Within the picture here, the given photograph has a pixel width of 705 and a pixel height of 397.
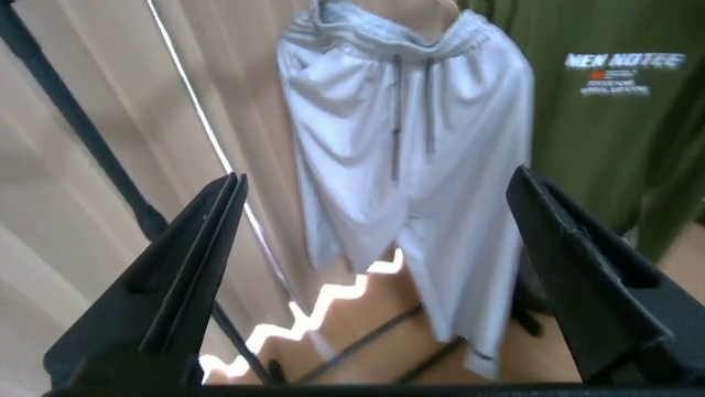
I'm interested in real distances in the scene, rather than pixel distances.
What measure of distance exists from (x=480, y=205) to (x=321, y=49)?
0.357 m

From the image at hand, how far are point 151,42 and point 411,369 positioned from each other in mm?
1056

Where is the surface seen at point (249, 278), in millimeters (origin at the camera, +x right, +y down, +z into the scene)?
(-277, 225, 1043)

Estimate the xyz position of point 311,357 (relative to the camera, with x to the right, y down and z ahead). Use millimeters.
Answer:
(-111, 511, 1170)

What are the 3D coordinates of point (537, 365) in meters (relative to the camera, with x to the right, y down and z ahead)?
(0.550, 0.472, 1.021)

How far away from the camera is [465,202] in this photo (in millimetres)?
615

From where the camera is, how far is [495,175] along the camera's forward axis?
0.534 m

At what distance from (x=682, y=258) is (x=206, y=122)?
5.037ft

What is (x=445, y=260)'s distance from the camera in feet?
2.428

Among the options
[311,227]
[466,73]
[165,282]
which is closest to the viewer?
[165,282]

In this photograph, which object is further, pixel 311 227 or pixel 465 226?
pixel 311 227

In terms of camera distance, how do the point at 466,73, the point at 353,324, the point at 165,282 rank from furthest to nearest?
the point at 353,324, the point at 466,73, the point at 165,282

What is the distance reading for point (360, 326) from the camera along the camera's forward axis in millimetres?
1216

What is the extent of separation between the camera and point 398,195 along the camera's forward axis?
2.149ft

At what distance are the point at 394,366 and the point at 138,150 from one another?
3.009ft

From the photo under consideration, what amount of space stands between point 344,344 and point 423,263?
1.760 ft

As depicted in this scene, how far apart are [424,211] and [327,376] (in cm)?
69.7

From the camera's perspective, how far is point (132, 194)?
459 millimetres

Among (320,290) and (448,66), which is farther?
(320,290)

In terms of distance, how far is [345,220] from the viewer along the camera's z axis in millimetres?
748

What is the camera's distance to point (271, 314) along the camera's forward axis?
46.60 inches

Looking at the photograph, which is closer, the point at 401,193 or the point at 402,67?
the point at 402,67

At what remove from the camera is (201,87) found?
2.211 feet
